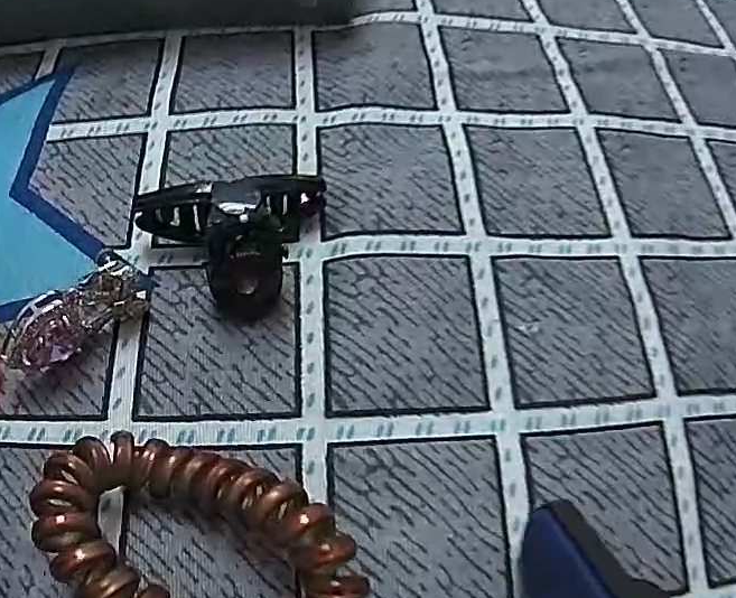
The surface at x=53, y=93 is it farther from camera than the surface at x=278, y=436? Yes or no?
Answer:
yes
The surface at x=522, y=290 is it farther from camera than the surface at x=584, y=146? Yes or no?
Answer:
no
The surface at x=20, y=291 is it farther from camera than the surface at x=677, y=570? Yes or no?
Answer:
yes
